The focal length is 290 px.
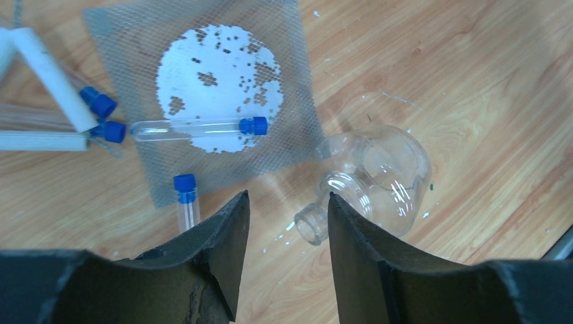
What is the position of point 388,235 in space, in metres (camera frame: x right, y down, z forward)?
(0.031, 0.023, 0.093)

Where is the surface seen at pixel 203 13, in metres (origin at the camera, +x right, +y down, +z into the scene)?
(-0.058, -0.098, 0.188)

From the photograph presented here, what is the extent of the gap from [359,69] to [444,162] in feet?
0.377

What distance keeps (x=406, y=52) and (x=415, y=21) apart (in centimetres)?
2.8

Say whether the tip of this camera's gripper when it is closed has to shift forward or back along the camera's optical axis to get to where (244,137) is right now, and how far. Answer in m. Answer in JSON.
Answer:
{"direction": "forward", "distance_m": 0.054}

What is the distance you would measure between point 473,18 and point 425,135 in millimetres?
115

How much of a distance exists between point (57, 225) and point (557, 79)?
0.448 metres

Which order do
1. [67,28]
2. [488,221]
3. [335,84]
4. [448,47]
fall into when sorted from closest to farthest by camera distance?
[67,28], [335,84], [448,47], [488,221]

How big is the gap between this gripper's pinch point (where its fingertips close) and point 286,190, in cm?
6.8

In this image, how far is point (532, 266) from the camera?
1.34 inches

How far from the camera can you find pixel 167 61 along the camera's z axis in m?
0.184

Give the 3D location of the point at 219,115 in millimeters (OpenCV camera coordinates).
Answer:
(-49, -33, 198)

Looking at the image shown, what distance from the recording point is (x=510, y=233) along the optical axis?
11.51 inches

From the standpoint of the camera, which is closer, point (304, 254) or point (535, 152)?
point (304, 254)

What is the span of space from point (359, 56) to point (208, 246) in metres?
0.196

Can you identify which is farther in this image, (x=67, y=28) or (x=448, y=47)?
(x=448, y=47)

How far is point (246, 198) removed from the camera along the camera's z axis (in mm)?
135

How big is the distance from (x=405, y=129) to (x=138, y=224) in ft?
0.705

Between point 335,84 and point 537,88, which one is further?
point 537,88

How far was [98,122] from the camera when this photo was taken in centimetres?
16.9

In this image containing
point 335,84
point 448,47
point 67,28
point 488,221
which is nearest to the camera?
point 67,28

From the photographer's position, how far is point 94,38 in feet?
0.566

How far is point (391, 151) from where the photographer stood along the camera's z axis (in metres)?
0.191

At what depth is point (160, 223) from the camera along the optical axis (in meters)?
0.193

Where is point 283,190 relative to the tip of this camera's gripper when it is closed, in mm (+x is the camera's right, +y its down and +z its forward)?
(-5, 2, 68)

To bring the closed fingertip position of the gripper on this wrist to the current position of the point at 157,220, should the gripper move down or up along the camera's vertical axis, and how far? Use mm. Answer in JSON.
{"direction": "down", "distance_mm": 19}

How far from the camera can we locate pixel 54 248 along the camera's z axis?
0.577 feet
